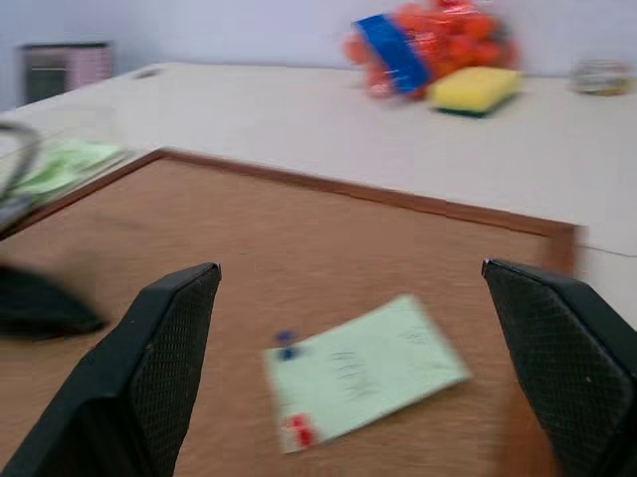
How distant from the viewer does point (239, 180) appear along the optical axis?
0.340m

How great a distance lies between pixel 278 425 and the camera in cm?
15.4

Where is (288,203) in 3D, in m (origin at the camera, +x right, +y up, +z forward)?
(-0.019, 0.027, 0.298)

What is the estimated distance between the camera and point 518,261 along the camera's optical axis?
8.60 inches

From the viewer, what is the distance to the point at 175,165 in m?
0.383

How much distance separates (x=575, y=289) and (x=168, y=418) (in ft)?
0.258

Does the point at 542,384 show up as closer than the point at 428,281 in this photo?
Yes

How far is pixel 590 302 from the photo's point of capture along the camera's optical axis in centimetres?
7.1

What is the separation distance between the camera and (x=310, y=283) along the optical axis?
0.726ft

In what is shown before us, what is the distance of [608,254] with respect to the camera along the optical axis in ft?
0.746

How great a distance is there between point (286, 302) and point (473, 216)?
0.449 feet

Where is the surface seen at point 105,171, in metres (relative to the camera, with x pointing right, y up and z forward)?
(-0.219, 0.071, 0.409)

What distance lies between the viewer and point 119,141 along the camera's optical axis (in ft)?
1.532

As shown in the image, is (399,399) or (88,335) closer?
(399,399)

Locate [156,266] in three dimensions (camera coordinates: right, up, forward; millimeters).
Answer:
(-100, -18, 249)

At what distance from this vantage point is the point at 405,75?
1.560 ft

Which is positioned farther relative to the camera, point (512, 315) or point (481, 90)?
point (481, 90)

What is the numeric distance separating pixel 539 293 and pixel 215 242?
21.7 centimetres

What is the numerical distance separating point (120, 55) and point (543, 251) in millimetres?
1005

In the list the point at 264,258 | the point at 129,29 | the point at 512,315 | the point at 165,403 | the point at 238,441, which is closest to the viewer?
the point at 165,403

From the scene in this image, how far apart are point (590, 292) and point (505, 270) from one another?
1.8 centimetres

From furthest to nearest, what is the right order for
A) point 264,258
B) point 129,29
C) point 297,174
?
point 129,29
point 297,174
point 264,258
